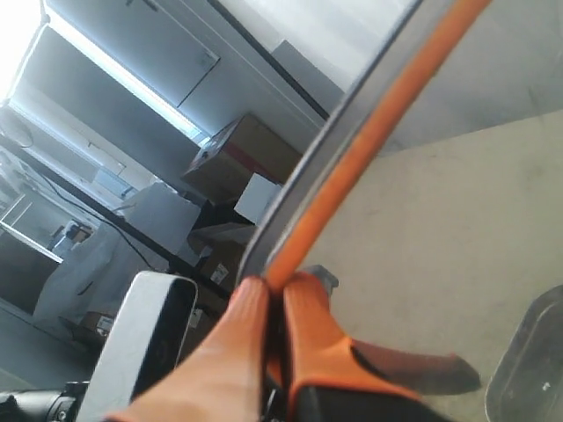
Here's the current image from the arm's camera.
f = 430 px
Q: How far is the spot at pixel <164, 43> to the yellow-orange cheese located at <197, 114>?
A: I can't spot any yellow-orange cheese.
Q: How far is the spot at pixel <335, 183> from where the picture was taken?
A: Approximately 0.11 meters
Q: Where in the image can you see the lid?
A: <378, 113>
